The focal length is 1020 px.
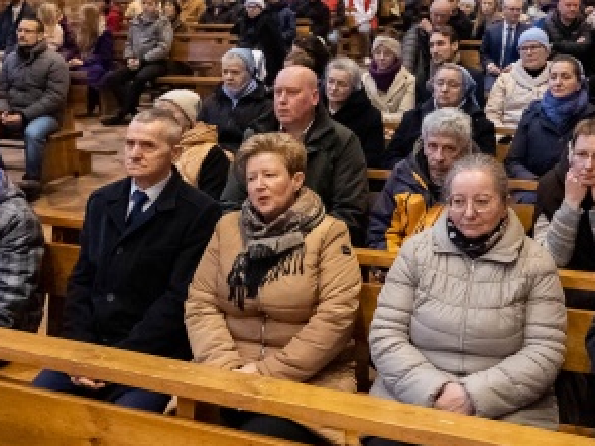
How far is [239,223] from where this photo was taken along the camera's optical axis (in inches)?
150

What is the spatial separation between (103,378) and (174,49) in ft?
31.5

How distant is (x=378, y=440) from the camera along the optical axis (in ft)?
10.5

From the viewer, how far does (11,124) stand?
27.8ft

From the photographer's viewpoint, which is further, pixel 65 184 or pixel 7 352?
pixel 65 184

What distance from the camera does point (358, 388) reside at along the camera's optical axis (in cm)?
404

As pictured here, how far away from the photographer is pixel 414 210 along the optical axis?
456 centimetres

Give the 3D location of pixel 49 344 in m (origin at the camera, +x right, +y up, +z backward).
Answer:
(-0.79, -0.38, -3.33)

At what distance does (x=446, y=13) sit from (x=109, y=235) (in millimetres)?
6394

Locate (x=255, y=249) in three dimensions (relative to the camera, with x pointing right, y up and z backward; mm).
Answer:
(-148, -92, -3637)

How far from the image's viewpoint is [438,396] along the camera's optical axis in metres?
3.30

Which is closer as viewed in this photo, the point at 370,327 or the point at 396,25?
the point at 370,327

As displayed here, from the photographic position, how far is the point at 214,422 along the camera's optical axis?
10.2ft

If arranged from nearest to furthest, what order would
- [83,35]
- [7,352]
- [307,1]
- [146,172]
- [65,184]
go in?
[7,352] → [146,172] → [65,184] → [83,35] → [307,1]

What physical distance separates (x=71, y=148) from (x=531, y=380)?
21.2 feet

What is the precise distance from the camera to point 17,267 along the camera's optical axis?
13.6 ft

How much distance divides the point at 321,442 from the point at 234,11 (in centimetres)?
1187

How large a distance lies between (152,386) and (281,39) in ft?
32.0

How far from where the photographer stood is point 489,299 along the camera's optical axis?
3.35 meters

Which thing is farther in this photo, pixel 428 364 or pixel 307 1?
pixel 307 1

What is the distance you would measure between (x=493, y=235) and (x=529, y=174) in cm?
236

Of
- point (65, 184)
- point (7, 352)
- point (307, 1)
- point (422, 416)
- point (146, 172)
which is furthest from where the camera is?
point (307, 1)

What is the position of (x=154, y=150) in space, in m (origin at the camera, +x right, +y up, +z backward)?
(-0.55, 0.28, -3.98)
